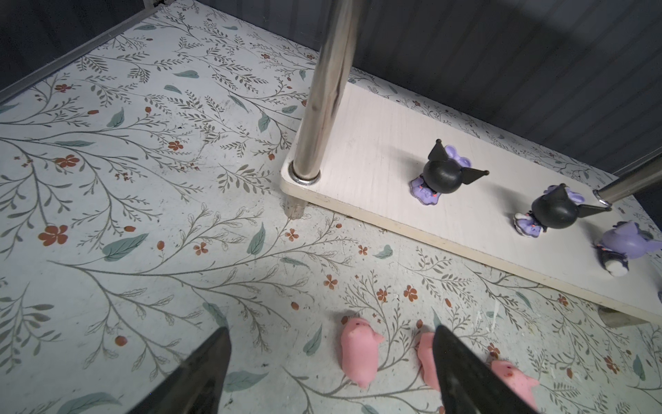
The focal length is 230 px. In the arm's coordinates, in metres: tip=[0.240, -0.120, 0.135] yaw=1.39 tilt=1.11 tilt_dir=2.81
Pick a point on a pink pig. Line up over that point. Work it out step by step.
Pink pig: pixel (359, 339)
Going straight down, the gripper lands at: (285, 365)
Error right in the image ≈ 0.056 m
Error up in the image ≈ 0.016 m
Image right, in the arm's axes = (cos(yaw), sin(yaw)) = (cos(1.39), sin(1.39)) = (0.180, 0.984)
Image up, in the arm's axes = (-sin(yaw), cos(yaw)) = (-0.984, 0.180)
Move = error right × image right + error up × image up = 0.056 × (0.180, 0.984) + 0.016 × (-0.984, 0.180) = (-0.006, 0.058) m
New position = tip + move = (0.240, -0.120) + (-0.006, 0.058) = (0.234, -0.062) m
Length of the move = √((-0.006)² + 0.058²) = 0.058 m
Lined up before moving (within 0.02 m)? 0.058 ≥ 0.02, so no
